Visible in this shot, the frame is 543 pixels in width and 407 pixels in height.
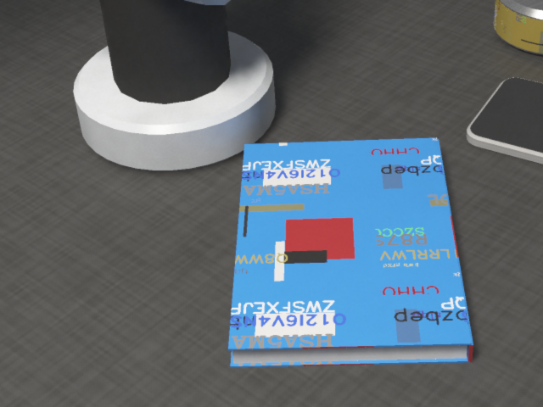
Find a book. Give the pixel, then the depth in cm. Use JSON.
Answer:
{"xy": [346, 257], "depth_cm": 56.6}

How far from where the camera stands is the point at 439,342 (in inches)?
20.22

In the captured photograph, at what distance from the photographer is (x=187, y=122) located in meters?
0.637

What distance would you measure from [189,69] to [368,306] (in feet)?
0.647

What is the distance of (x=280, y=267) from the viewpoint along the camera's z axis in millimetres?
563

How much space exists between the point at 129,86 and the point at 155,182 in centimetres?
6.2

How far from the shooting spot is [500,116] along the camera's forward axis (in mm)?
669

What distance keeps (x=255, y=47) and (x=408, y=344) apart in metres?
0.265

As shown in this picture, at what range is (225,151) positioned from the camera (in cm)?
65.5

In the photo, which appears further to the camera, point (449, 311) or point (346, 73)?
point (346, 73)

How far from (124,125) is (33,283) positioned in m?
0.116

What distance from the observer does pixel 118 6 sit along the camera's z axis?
0.622 meters

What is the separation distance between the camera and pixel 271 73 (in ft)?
2.236

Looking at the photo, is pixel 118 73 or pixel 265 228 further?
pixel 118 73

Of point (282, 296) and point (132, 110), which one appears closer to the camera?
point (282, 296)

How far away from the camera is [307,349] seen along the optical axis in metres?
0.520

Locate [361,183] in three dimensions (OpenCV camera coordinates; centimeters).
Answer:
(5.2, -1.2, 61.5)

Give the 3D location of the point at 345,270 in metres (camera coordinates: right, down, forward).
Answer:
(0.039, 0.035, 0.557)
